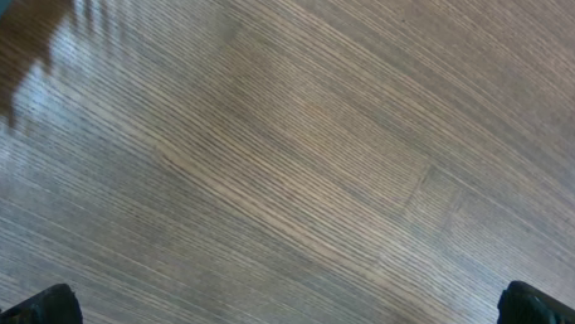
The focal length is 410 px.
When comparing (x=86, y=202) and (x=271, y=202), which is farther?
(x=271, y=202)

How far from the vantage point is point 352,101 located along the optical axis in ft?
0.917

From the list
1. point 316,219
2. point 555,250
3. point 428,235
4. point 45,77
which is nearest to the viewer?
point 45,77

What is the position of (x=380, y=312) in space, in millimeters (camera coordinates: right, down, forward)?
(65, 104, 282)

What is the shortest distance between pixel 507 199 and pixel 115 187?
11.00 inches

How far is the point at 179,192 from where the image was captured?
0.250 m

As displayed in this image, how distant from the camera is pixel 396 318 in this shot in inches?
11.21

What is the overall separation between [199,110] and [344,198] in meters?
0.111

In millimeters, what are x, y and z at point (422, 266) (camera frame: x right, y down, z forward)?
(96, 75, 291)

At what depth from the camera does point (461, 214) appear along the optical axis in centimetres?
29.9

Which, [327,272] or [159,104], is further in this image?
[327,272]

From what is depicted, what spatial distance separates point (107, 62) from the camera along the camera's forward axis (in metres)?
0.241

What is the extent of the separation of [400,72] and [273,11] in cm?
9.8

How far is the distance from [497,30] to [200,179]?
9.81 inches

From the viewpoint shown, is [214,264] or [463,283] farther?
[463,283]

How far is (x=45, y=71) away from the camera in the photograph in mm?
233

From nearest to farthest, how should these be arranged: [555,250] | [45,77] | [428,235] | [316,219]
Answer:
[45,77] < [316,219] < [428,235] < [555,250]

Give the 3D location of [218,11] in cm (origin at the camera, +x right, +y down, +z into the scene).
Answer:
(-4.4, -9.4, 25.8)

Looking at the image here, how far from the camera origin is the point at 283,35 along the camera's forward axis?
0.880ft

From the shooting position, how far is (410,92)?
291 mm

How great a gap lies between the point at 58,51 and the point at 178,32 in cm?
6.8

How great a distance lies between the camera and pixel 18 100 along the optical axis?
22.9cm

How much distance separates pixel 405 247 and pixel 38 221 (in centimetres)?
23.3
